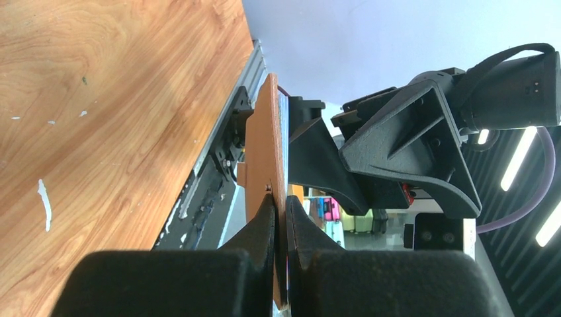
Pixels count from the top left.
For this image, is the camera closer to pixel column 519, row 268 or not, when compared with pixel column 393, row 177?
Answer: no
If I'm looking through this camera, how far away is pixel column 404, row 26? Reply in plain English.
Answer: Depth: 64.5 cm.
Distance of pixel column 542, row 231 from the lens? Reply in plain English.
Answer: That's 271.3 cm.
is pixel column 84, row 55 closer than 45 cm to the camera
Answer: yes
